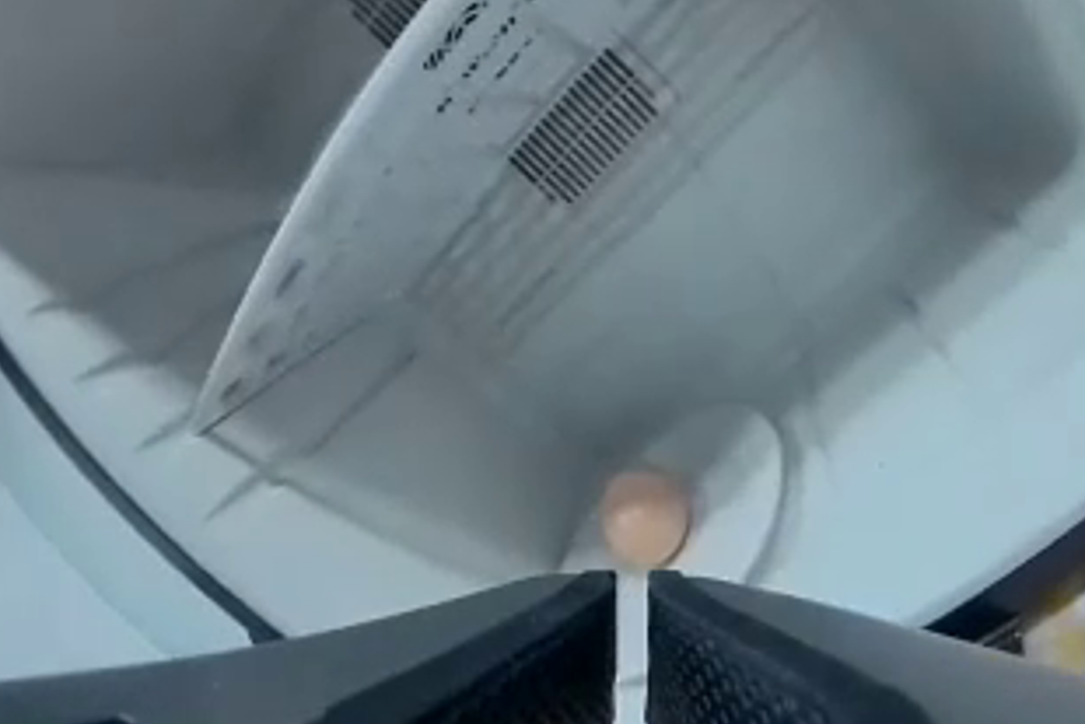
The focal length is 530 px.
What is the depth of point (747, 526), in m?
0.201
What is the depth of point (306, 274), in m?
0.180
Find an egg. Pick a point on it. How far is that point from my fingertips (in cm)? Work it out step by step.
Where the fingertips would meet: at (590, 564), depth ≈ 10.7 cm
Egg: at (642, 515), depth ≈ 22.8 cm
Forward = object depth - fingertip depth = 22.8 - 10.7 = 12.1 cm
Right of the fingertips ≈ 1.6 cm
Down from the fingertips ≈ 3.6 cm
Total distance = √(forward² + right² + down²) = √(12.1² + 1.6² + 3.6²) = 12.7 cm
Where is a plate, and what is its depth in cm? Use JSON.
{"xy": [771, 456], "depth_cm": 22.1}
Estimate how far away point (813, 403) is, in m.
0.245
